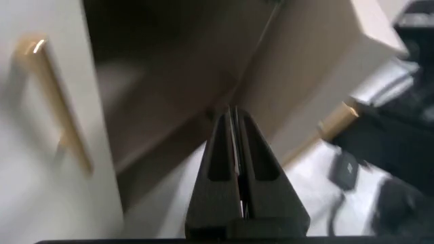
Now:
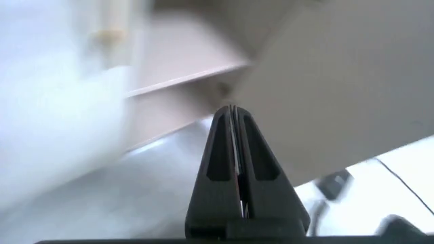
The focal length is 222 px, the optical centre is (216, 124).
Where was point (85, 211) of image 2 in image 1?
out of view
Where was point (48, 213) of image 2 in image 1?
out of view
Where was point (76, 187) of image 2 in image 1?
out of view
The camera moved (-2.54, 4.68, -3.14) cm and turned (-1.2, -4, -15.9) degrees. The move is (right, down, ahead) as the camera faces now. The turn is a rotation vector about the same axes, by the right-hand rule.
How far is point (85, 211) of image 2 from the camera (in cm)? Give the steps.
Same point in image 1: out of view, so can't triangulate
Estimated depth ≈ 60.6 cm
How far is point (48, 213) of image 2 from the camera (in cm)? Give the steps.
Same point in image 1: out of view, so can't triangulate
Estimated depth ≈ 56.8 cm
